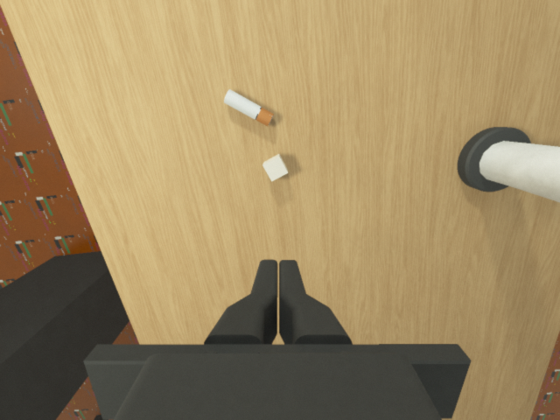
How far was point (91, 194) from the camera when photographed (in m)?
0.386

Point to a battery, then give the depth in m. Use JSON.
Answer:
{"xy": [248, 108], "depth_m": 0.327}

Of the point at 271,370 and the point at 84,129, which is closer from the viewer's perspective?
the point at 271,370

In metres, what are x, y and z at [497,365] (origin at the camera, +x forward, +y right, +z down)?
(0.508, 0.439, 0.313)

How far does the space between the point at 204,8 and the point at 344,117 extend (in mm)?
220

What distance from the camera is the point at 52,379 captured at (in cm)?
89.2

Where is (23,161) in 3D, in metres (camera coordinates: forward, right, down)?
(1.265, -1.291, -0.244)

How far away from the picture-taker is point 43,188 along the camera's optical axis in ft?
4.305

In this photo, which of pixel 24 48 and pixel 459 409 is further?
pixel 459 409

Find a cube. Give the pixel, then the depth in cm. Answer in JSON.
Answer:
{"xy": [275, 167], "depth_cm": 34.6}

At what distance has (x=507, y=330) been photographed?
47.7 centimetres

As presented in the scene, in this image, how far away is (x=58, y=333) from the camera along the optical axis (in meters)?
0.930

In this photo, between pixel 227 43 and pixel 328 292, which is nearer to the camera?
pixel 227 43

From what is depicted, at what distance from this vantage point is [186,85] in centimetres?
33.5

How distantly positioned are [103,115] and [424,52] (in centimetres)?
43.5

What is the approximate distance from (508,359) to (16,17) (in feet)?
3.168

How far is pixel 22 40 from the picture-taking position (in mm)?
318

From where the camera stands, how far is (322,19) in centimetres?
31.0

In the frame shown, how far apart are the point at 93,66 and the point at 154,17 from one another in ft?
0.341
